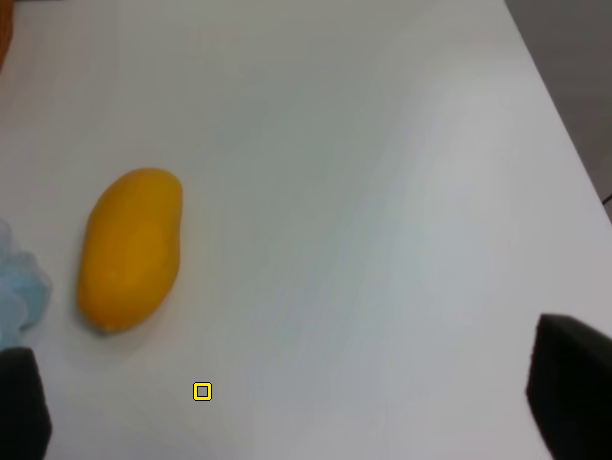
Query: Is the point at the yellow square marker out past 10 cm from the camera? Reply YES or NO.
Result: YES
